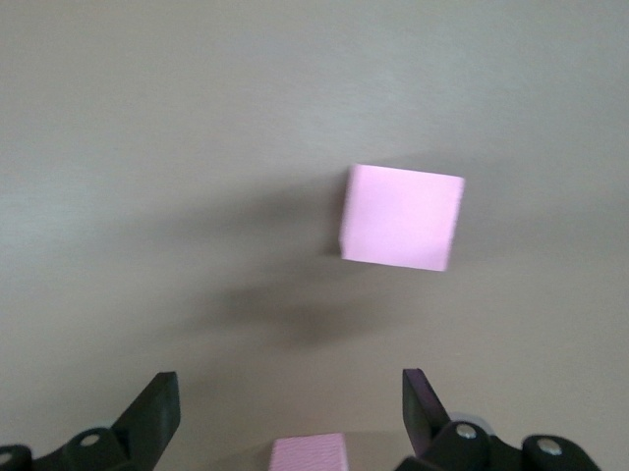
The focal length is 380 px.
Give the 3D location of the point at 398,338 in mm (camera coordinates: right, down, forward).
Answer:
(67, 83, 312)

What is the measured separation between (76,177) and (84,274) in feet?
0.257

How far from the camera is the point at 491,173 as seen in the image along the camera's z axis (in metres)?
0.283

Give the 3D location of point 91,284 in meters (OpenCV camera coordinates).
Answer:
(-0.184, 0.039, 0.309)

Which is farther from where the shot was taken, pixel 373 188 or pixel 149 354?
pixel 149 354

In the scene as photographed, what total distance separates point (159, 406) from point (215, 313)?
7.22 inches

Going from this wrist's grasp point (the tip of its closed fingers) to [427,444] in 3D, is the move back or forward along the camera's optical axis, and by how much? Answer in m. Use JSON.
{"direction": "back", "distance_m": 0.049}

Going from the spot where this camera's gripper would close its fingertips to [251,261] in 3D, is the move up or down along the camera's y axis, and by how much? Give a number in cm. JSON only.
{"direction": "up", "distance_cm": 4.0}

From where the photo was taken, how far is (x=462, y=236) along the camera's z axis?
0.963 feet

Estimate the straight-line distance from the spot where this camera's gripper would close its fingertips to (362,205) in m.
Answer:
0.115

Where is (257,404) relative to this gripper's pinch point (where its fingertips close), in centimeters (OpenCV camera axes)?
(-4.0, 8.6, 16.4)

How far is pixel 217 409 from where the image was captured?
1.083 feet

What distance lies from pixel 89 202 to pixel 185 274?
0.302 ft

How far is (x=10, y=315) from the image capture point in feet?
1.037

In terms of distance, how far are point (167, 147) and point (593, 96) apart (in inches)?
12.30

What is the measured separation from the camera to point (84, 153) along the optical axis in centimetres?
28.8

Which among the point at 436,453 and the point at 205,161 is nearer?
the point at 436,453

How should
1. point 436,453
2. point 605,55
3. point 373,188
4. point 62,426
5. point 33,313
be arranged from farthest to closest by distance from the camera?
point 62,426 > point 33,313 > point 605,55 > point 373,188 > point 436,453

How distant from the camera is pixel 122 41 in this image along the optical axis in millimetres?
270

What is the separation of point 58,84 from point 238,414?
299 mm

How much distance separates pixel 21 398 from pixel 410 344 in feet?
1.123

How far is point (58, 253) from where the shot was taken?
0.998 feet

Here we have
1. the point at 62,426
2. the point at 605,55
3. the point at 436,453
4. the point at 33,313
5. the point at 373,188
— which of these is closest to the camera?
the point at 436,453

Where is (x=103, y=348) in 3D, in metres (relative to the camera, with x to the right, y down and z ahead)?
(-0.181, 0.095, 0.320)

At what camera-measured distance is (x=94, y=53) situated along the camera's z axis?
0.894ft

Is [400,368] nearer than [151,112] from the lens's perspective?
No

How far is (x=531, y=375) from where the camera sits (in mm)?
315
